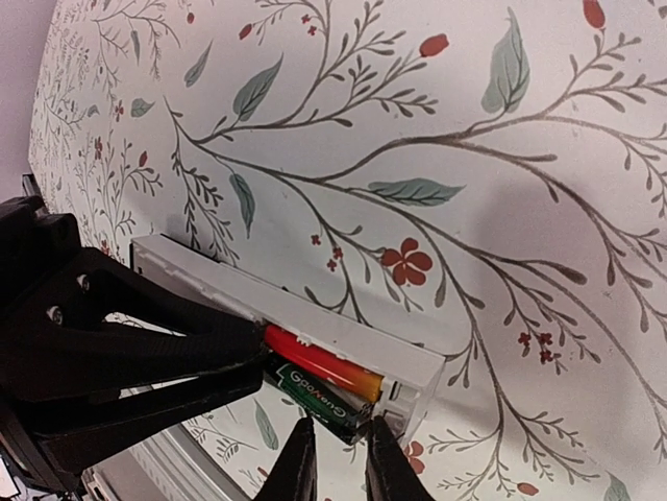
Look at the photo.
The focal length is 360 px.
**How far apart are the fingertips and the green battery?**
Looks like 0.7 centimeters.

